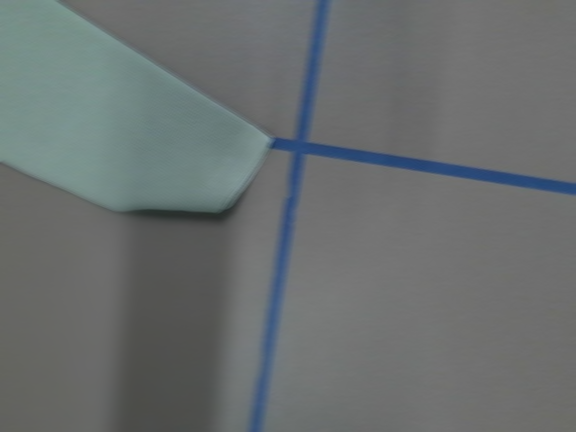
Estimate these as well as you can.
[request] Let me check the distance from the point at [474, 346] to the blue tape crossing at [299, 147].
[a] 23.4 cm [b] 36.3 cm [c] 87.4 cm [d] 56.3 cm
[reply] a
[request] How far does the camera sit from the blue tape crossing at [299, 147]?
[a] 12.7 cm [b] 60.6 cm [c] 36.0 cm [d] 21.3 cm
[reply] c
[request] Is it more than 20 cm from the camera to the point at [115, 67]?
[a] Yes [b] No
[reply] a
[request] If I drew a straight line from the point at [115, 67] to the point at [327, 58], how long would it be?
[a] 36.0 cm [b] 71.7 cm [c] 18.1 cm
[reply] c
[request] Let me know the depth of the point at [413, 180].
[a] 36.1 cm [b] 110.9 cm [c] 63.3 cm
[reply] a
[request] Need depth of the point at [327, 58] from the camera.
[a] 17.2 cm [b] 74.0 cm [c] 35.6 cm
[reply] c
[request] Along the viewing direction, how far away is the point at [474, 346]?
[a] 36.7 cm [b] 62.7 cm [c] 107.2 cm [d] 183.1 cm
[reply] a
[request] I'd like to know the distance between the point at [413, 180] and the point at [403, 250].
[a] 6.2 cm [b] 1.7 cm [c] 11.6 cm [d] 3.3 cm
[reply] a
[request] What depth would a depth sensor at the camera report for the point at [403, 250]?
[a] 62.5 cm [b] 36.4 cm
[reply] b
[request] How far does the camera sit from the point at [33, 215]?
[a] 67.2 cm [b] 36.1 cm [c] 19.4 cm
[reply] b
